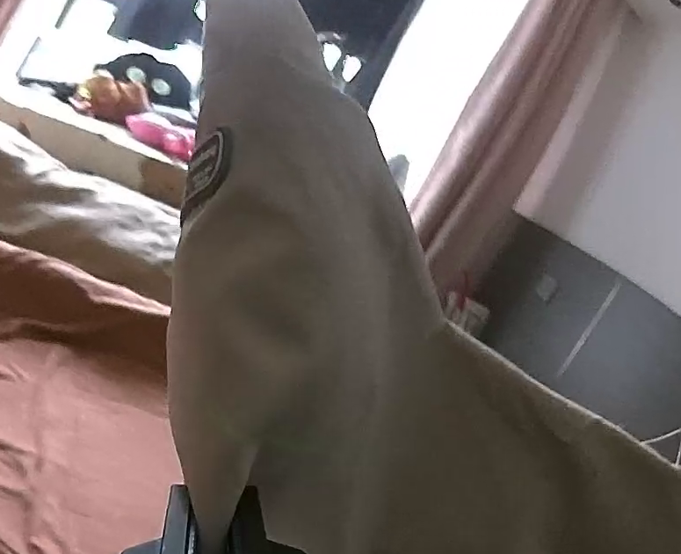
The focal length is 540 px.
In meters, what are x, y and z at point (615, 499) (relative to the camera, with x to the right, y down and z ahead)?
(0.104, 0.073, 0.166)

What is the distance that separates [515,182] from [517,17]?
65.4cm

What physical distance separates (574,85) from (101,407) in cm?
208.2

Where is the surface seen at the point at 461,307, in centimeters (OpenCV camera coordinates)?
(46.4, 10.4, 203.0)

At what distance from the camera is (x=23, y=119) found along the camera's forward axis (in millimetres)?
1366

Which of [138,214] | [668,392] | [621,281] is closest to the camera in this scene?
[138,214]

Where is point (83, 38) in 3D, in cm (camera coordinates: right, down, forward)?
(-105.1, -110.4, 204.4)

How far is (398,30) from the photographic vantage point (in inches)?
79.80

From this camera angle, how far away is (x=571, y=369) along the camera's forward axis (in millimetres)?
1752

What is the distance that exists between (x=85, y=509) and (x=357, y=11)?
196.7cm

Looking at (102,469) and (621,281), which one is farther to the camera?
(621,281)

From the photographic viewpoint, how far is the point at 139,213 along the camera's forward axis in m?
1.181

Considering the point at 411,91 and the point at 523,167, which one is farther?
the point at 411,91

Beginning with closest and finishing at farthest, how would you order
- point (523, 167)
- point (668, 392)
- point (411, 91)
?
point (668, 392) → point (523, 167) → point (411, 91)

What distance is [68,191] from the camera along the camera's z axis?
1076 millimetres

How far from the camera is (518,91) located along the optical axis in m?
1.863

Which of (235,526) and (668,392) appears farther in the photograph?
(668,392)

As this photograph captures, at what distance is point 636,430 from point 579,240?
0.742 m

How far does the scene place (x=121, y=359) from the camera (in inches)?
32.44

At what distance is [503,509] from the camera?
0.540ft

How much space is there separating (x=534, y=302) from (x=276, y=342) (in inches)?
79.51

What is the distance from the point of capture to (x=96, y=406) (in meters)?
0.692

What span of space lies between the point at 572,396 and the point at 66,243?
1593mm
